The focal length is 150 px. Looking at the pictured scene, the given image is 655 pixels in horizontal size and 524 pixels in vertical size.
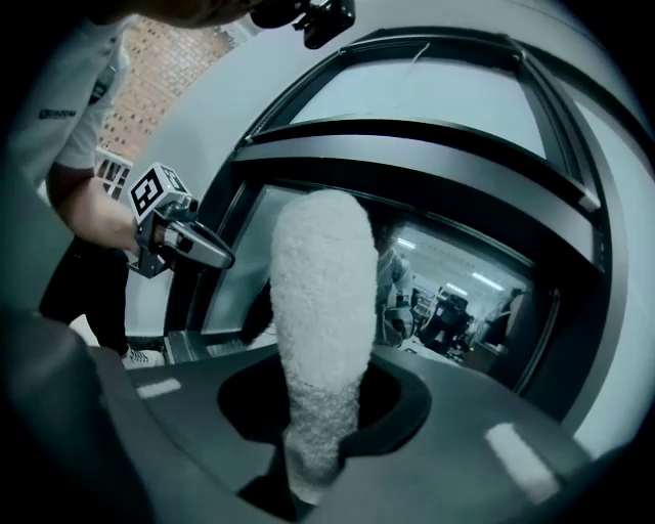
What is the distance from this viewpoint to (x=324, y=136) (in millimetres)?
249

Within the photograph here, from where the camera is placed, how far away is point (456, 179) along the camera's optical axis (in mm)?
137

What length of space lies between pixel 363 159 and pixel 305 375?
0.247m

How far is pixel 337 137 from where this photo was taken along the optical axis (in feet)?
0.766

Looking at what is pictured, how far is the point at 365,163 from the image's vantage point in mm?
199

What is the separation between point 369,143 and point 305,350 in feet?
0.868

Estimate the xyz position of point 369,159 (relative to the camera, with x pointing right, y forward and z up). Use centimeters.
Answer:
(5.9, 19.2, 14.1)

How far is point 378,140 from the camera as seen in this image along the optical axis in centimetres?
19.3

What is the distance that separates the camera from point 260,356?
6.5 centimetres

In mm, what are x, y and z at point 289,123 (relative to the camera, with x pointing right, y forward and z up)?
(-135, 432, 477)

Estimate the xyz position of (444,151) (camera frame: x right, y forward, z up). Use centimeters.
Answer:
(14.7, 14.5, 13.6)

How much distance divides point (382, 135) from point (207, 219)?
562mm

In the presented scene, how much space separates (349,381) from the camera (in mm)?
63

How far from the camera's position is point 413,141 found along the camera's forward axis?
0.165 meters

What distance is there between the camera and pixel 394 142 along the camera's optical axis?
0.178 meters
